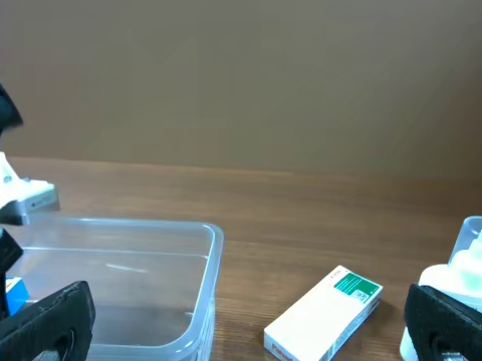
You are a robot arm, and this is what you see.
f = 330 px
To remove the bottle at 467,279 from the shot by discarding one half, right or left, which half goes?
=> right
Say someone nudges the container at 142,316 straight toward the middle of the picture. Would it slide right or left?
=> right
